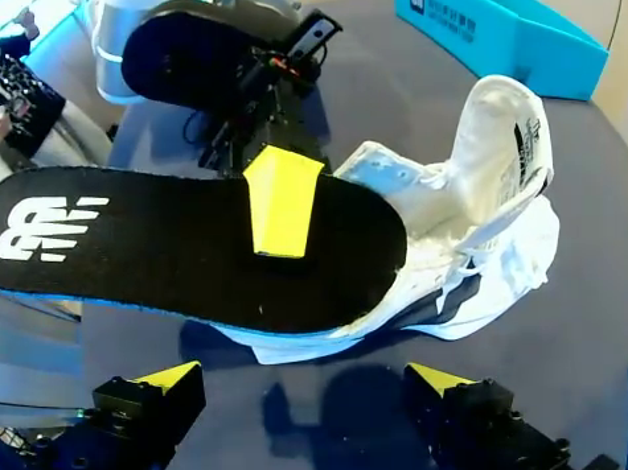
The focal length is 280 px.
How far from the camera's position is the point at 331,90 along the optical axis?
0.352m

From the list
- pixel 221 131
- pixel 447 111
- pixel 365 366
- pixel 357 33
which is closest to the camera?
pixel 221 131

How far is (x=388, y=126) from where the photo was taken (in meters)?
0.305

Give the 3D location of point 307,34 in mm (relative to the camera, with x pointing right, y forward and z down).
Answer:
(-2, 105, -94)

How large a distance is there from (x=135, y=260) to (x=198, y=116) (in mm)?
380

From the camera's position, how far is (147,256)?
3.13 inches

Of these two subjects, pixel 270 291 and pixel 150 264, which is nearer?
pixel 150 264

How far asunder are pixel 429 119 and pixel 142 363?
426mm

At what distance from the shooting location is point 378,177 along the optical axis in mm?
139

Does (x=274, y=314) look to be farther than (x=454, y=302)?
No

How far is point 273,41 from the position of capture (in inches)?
4.64

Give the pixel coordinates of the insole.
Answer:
(193,252)

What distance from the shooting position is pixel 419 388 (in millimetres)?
83

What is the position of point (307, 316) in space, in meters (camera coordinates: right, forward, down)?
(-0.002, 0.105, 0.032)

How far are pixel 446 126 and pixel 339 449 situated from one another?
0.355m

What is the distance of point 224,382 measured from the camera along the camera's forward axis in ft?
0.675

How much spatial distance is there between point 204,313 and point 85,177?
0.068 meters

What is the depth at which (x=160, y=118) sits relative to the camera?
413mm
